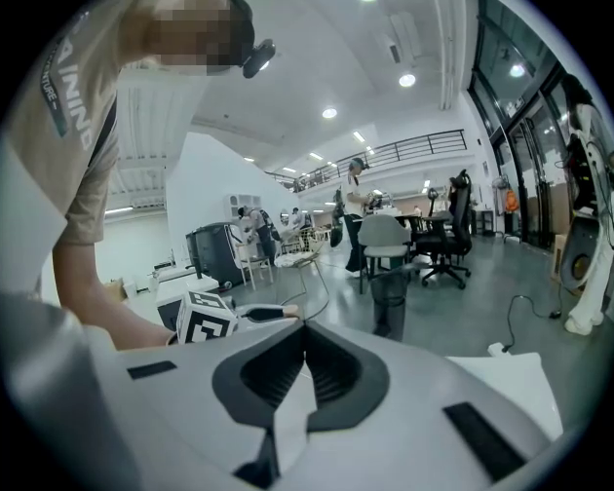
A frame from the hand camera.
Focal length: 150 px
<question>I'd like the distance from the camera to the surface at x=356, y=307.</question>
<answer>1245 millimeters or so.</answer>
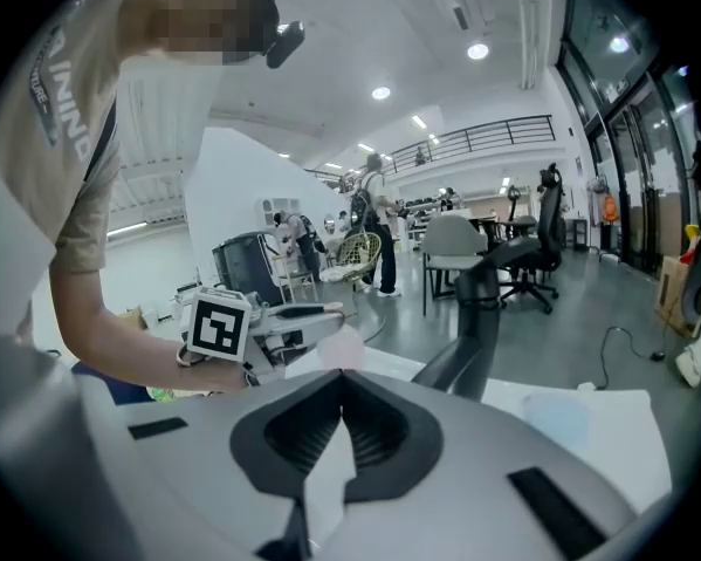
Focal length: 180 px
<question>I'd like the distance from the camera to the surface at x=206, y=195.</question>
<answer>2081 millimeters or so.</answer>
